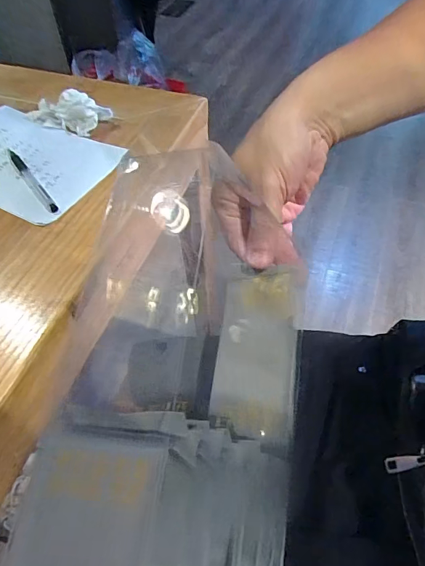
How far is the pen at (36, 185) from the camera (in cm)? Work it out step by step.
Opposite edges: (8, 150), (56, 213)
Actual span across the view ≈ 9.1 cm
Span in pixels = √((56 - 8)² + (213 - 150)²) = 79 px
Focal length ≈ 410 px
Depth = focal length × actual span / span in pixels = 410 × 9.1 / 79 = 47.2 cm
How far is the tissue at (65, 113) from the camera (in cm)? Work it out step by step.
Opposite edges: (41, 99), (111, 120)
Actual span across the view ≈ 9.6 cm
Span in pixels = √((111 - 41)² + (120 - 99)²) = 73 px
Depth = focal length × actual span / span in pixels = 410 × 9.6 / 73 = 53.9 cm
